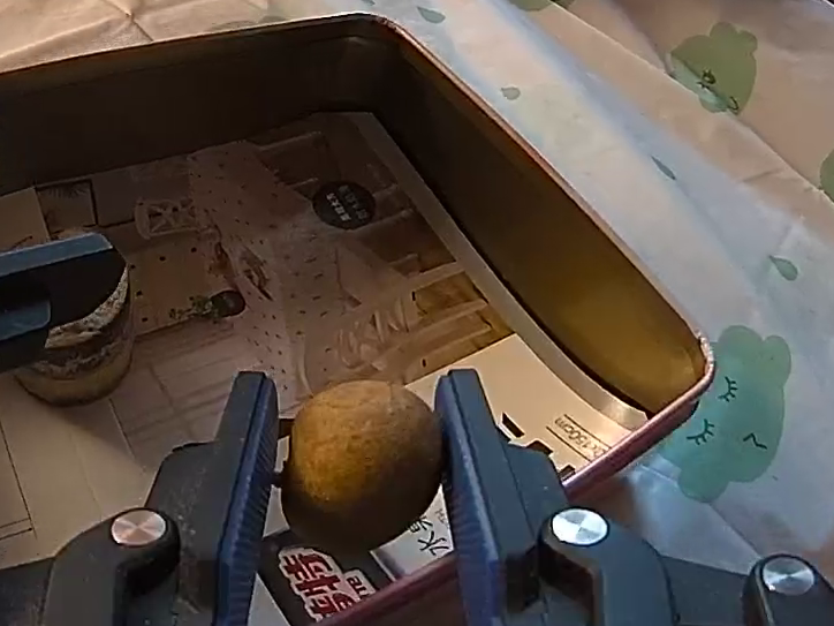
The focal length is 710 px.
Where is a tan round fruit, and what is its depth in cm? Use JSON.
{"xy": [362, 461], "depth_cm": 9.9}
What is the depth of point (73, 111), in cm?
18.4
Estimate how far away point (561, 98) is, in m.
0.278
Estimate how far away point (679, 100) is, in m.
0.292
